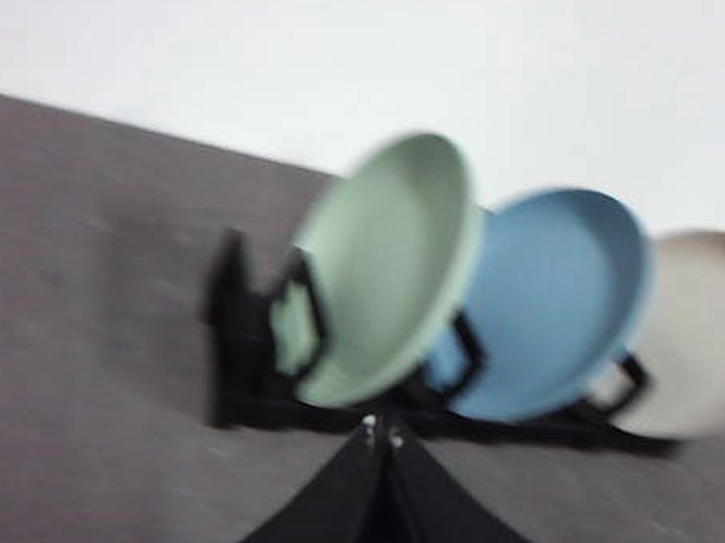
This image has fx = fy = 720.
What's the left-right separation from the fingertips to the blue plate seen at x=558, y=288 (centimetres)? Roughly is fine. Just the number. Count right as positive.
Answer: +13
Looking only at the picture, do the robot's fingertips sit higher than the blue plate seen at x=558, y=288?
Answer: No
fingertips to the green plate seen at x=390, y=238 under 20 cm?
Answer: No
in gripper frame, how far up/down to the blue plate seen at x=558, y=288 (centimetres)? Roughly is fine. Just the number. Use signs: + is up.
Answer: -11
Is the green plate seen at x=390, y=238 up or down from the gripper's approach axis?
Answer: down
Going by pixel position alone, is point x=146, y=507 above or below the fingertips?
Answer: Below
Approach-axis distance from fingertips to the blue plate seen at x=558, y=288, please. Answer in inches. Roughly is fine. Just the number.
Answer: 16
